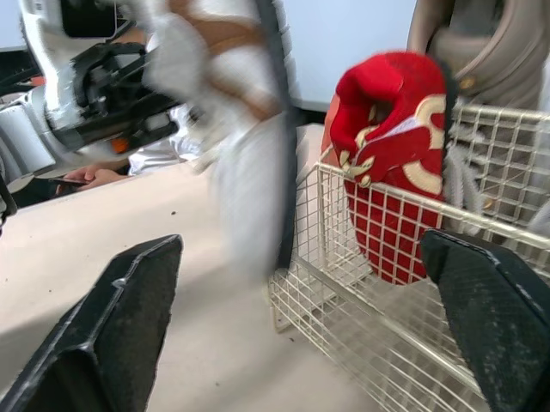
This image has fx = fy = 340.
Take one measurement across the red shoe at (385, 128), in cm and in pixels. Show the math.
Physical size ≈ 15.1 cm
Edges: (373, 271), (392, 51)
Size in pixels = sqrt((392 - 373)^2 + (271 - 51)^2) = 221 px
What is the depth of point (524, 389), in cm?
6.2
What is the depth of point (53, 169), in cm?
24.2
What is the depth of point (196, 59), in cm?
12.4
